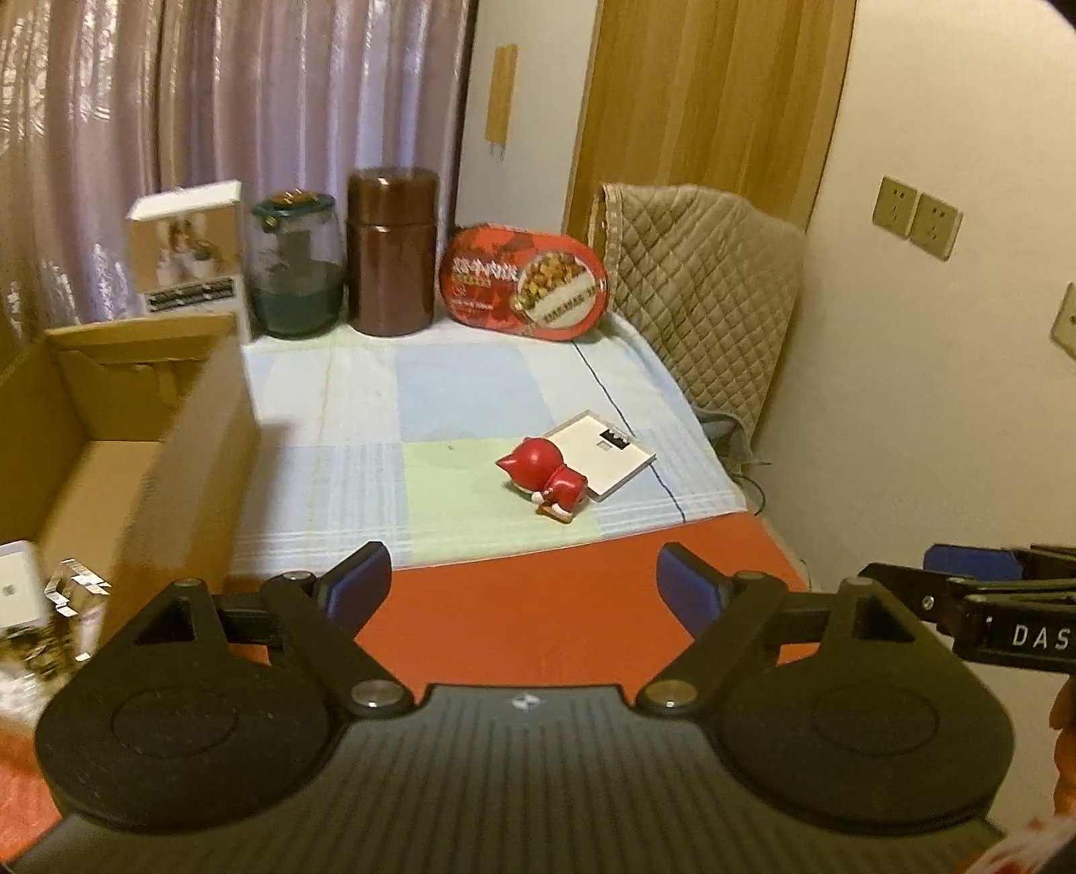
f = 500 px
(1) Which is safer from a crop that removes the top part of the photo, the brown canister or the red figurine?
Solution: the red figurine
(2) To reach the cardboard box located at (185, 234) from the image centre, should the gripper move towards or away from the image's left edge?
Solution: towards
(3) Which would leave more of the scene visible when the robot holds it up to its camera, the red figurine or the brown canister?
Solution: the red figurine
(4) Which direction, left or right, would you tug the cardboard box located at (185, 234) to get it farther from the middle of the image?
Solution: left
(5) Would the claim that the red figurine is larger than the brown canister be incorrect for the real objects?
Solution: yes
